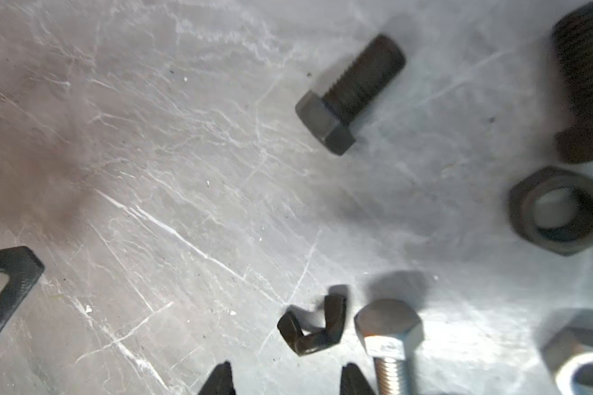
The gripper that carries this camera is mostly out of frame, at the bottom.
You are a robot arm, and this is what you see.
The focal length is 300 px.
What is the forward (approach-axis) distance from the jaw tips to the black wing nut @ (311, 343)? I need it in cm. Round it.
Approximately 4 centimetres
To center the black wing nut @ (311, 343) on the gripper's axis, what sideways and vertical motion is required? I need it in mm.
Right: 13 millimetres, down: 27 millimetres
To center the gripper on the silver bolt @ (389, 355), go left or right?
Right
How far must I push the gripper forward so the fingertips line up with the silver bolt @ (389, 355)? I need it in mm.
Approximately 16 millimetres
